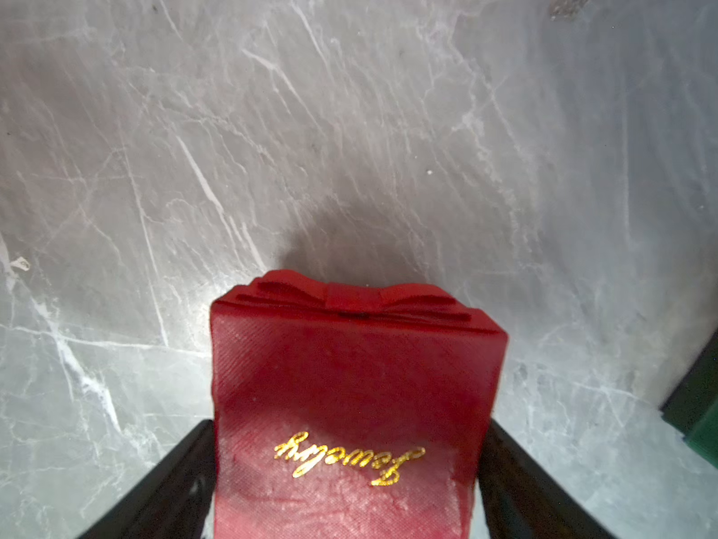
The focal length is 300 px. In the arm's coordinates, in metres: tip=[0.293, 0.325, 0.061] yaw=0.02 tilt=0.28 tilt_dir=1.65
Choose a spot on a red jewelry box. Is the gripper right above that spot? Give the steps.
Red jewelry box: at (354, 369)
Going straight down, the gripper lands at: (348, 435)
Offset right in the image ≈ 0.002 m
Offset up in the image ≈ 0.026 m
Image right, in the arm's axes = (cos(yaw), sin(yaw)) = (cos(0.02), sin(0.02)) = (1.000, 0.020)
Image up, in the arm's axes = (-sin(yaw), cos(yaw)) = (-0.020, 1.000)
Move = offset right × image right + offset up × image up = 0.002 × (1.000, 0.020) + 0.026 × (-0.020, 1.000) = (0.001, 0.026) m
New position = tip + move = (0.293, 0.325) + (0.001, 0.026) = (0.294, 0.351) m
Length of the move = √(0.001² + 0.026²) = 0.026 m
Lined up (within 0.02 m)? 0.026 ≥ 0.02, so no
